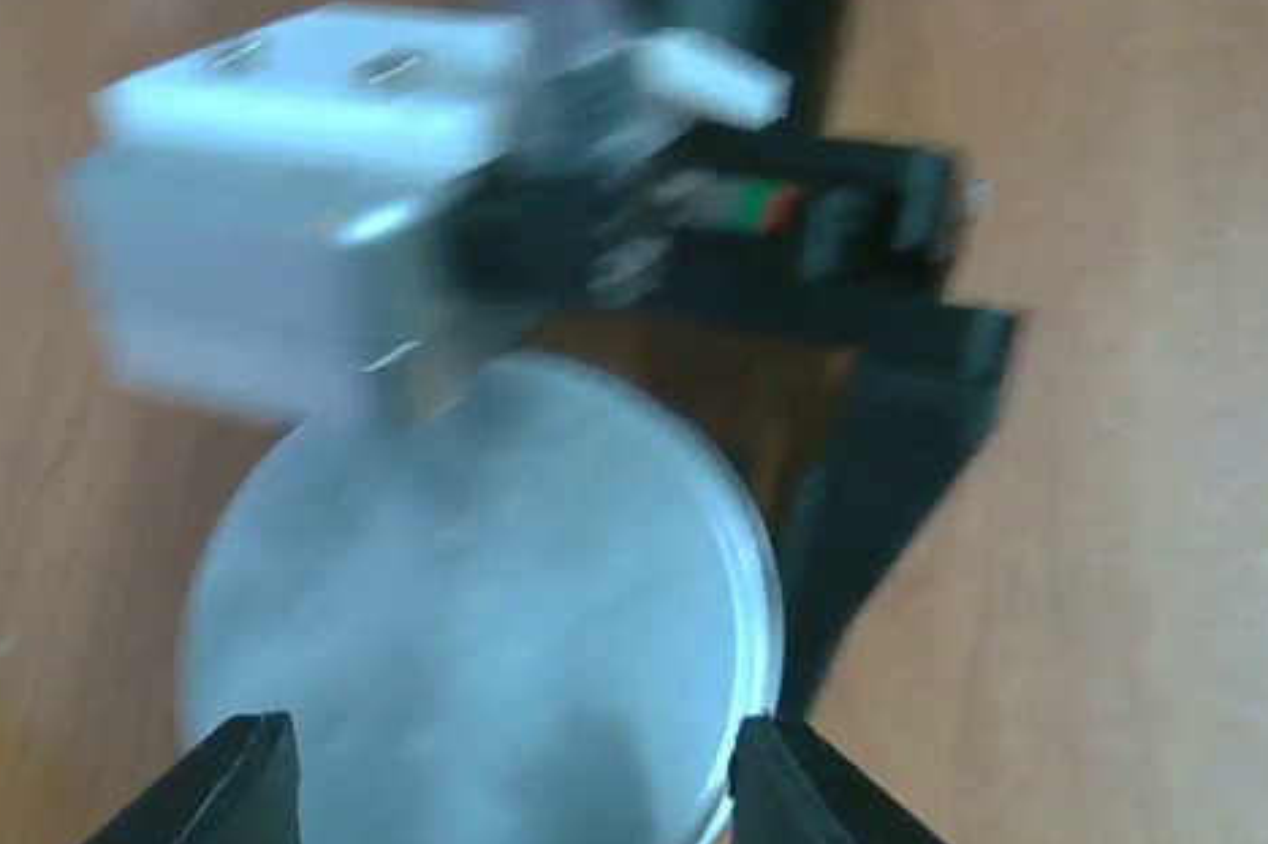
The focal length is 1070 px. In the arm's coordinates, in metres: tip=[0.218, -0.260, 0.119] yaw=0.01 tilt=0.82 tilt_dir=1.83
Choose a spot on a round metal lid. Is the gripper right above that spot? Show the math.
Round metal lid: pixel (506, 611)
Going straight down, the gripper lands at: (605, 787)
Gap right in the picture ≈ -0.013 m
Gap up in the picture ≈ 0.022 m
Picture right, in the arm's axes = (cos(yaw), sin(yaw)) = (cos(0.01), sin(0.01)) = (1.000, 0.010)
Picture up, in the arm's axes = (-sin(yaw), cos(yaw)) = (-0.010, 1.000)
Move = gap right × picture right + gap up × picture up = -0.013 × (1.000, 0.010) + 0.022 × (-0.010, 1.000) = (-0.013, 0.022) m
New position = tip + move = (0.218, -0.260) + (-0.013, 0.022) = (0.205, -0.238) m
Length of the move = √((-0.013)² + 0.022²) = 0.026 m
Lined up (within 0.02 m)? 0.026 ≥ 0.02, so no
